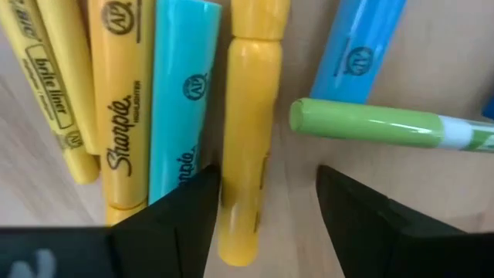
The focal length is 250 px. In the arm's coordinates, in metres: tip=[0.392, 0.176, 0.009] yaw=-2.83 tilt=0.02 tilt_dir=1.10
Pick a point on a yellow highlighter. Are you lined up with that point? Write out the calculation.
Yellow highlighter: pixel (247, 132)
Where the gripper would land: (270, 180)
Gap right in the image: about -0.010 m
Gap up in the image: about 0.030 m
Image right, in the arm's axes = (cos(yaw), sin(yaw)) = (cos(-2.83), sin(-2.83)) = (-0.952, -0.307)
Image up, in the arm's axes = (-sin(yaw), cos(yaw)) = (0.307, -0.952)
Move = gap right * image right + gap up * image up = -0.010 * (-0.952, -0.307) + 0.030 * (0.307, -0.952) = (0.019, -0.025) m
Target = tip + move = (0.392, 0.176) + (0.019, -0.025) = (0.411, 0.151) m
Length of the move = sqrt(0.019^2 + (-0.025)^2) = 0.031 m
Lined up (within 0.02 m)? 0.031 >= 0.02, so no
